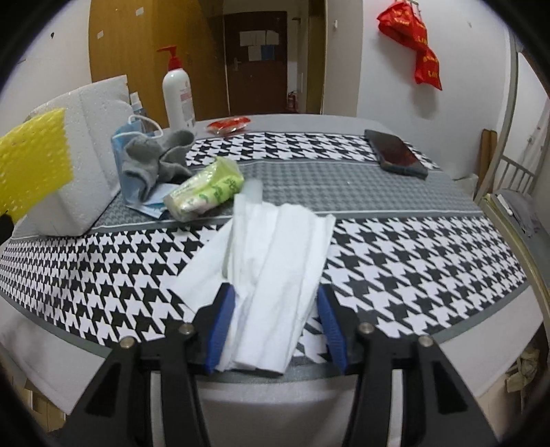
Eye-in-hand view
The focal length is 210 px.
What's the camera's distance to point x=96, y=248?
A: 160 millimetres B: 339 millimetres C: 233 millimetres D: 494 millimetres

A

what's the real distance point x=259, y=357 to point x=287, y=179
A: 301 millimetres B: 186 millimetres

B

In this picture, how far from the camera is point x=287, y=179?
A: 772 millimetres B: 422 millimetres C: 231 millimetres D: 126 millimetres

C

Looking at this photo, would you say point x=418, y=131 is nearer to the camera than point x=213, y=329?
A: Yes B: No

B

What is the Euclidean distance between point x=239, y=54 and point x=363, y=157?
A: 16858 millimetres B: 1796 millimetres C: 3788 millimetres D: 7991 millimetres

C

